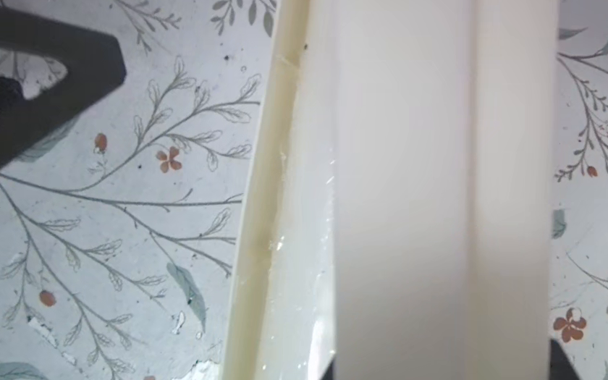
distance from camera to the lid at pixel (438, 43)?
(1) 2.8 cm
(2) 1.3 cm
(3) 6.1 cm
(3) 6.1 cm
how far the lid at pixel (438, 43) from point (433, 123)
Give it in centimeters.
1.0 cm
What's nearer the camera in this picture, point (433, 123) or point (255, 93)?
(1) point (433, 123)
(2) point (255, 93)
(1) point (433, 123)
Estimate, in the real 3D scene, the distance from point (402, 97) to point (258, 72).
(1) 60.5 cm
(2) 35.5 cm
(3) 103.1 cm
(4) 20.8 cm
(4) 20.8 cm
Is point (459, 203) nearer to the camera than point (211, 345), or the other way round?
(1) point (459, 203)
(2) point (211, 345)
(1) point (459, 203)
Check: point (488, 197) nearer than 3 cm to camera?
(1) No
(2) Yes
(1) No
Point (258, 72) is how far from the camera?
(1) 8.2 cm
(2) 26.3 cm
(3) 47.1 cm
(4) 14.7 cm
(2) 26.3 cm
